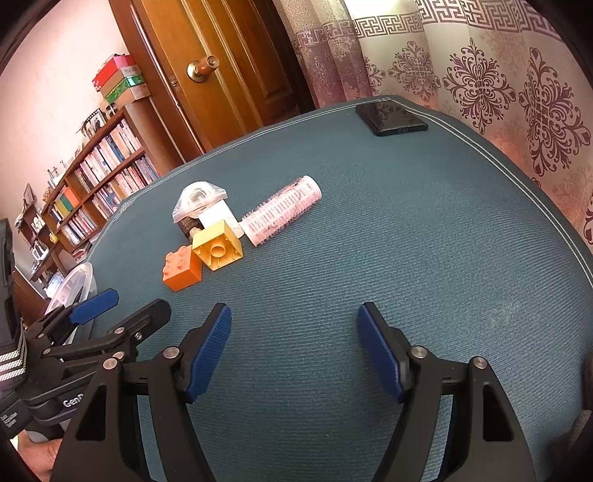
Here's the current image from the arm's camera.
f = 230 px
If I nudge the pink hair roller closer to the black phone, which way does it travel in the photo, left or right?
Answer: right
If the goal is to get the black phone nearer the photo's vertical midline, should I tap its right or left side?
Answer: right
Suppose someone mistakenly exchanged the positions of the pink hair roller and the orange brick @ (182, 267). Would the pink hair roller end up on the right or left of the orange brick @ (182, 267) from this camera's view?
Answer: left
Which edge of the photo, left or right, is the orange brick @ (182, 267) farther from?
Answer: right
